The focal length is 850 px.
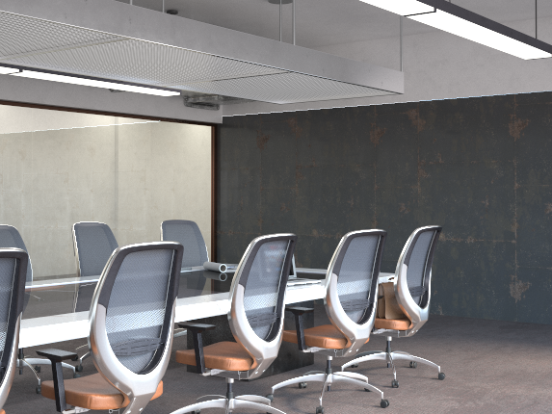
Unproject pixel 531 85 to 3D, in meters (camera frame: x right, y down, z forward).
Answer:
(2.82, -1.35, 9.41)

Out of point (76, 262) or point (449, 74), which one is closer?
point (76, 262)

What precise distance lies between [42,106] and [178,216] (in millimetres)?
2617

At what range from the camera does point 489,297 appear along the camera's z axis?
9.73 meters

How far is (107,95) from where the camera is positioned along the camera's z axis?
10.4 metres

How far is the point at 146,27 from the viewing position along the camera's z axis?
5.03 metres

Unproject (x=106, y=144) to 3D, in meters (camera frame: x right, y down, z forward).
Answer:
(-2.10, -0.77, 10.53)

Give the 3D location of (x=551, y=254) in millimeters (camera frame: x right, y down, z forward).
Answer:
(2990, 516, 9299)

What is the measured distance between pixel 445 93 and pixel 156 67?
15.8 ft

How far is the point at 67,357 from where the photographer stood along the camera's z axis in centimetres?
394

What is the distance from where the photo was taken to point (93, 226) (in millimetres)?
7299

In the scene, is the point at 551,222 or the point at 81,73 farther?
the point at 551,222

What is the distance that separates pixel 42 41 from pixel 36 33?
0.89 ft

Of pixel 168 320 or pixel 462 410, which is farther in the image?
pixel 462 410

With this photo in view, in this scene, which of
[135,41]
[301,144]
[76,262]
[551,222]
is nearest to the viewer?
[135,41]

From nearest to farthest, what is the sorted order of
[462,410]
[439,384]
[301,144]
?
[462,410] < [439,384] < [301,144]

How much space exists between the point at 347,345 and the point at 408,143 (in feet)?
16.9

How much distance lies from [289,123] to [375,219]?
71.8 inches

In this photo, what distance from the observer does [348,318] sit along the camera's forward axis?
18.1 ft

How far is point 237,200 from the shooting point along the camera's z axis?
39.2ft

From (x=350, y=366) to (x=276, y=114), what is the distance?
5.24 m

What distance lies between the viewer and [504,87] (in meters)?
9.59

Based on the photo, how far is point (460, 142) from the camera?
991 centimetres
